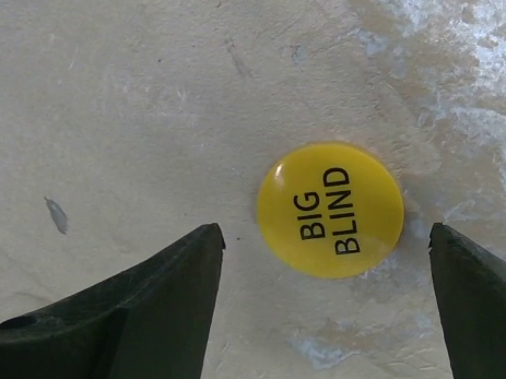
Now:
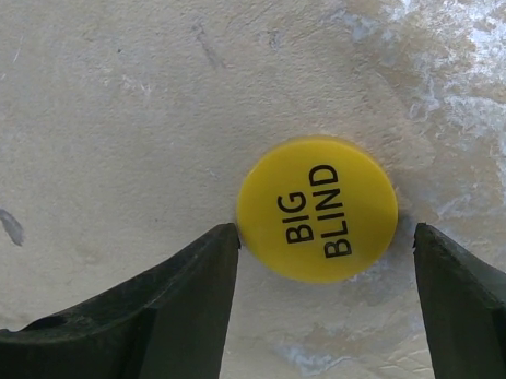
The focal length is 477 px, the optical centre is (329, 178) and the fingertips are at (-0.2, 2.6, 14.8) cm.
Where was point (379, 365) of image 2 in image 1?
[387, 361]
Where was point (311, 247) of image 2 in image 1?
[323, 244]
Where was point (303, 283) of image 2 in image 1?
[316, 278]
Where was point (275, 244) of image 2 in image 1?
[290, 240]
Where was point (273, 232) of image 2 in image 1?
[288, 228]
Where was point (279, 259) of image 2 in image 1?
[293, 254]
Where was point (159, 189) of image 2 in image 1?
[188, 186]
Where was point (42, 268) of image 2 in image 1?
[82, 255]
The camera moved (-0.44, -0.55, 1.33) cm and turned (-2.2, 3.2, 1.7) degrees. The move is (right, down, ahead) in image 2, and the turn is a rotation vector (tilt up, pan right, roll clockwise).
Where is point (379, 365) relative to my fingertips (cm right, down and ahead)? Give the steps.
Match in image 1: (387, 361)
Lens distortion: small
Without the rotation = (387, 361) rotated by (2.2, -3.2, -1.7) degrees = (365, 338)
Parallax in y = 338 - 365 = -27 px
Pixels from centre = 338 - 178 = 160 px
Depth = (focal length * move down - pixels from centre * move ahead) / parallax = (477 * (-0.55) - 160 * 1.33) / (-27) = (-262.35 - 212.8) / (-27) = -475.15 / (-27) = 17.6 cm
Right of the camera = (x - centre x) * depth / focal length = (379 - 329) * 17.6 / 477 = 1.8 cm
Down from the camera = (y - centre y) * depth / focal length = (365 - 178) * 17.6 / 477 = 6.9 cm
Offset = (right, down, depth) - fingertips = (1.8, 6.9, 17.6) - (-0.2, 2.6, 14.8) = (2.0, 4.3, 2.8) cm
If I closed now, would that point be between the fingertips? no
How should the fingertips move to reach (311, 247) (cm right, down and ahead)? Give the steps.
Match in image 1: (323, 244)
Lens distortion: small
Without the rotation = (323, 244) rotated by (2.2, -3.2, -1.7) degrees = (298, 226)
Parallax in y = 226 - 247 = -21 px
Pixels from centre = 226 - 178 = 48 px
Depth = (focal length * move down - pixels from centre * move ahead) / parallax = (477 * (-0.55) - 48 * 1.33) / (-21) = (-262.35 - 63.84) / (-21) = -326.19 / (-21) = 15.5 cm
Right of the camera = (x - centre x) * depth / focal length = (311 - 329) * 15.5 / 477 = -0.6 cm
Down from the camera = (y - centre y) * depth / focal length = (247 - 178) * 15.5 / 477 = 2.2 cm
Offset = (right, down, depth) - fingertips = (-0.6, 2.2, 15.5) - (-0.2, 2.6, 14.8) = (-0.4, -0.4, 0.7) cm
If I closed now, would that point be between the fingertips? maybe
